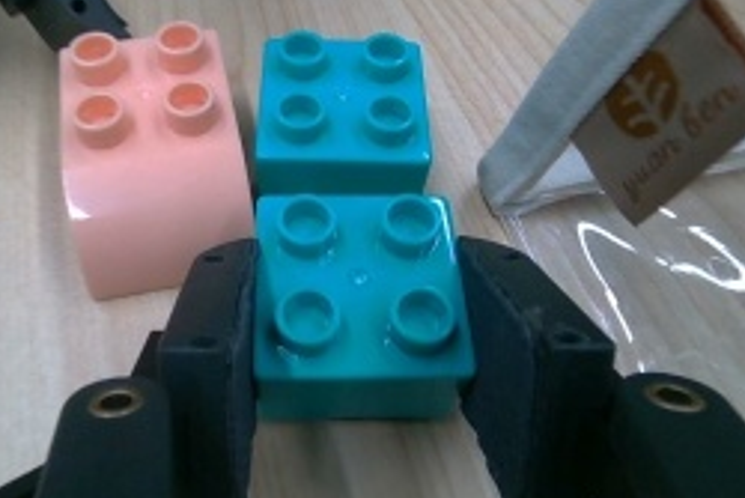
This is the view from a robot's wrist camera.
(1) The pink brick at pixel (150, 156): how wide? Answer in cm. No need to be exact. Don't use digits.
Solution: Three centimetres.
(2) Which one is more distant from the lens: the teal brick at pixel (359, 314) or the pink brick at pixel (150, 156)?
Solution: The pink brick.
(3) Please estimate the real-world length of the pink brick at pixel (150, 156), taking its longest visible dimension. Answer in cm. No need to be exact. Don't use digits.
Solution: Five centimetres.
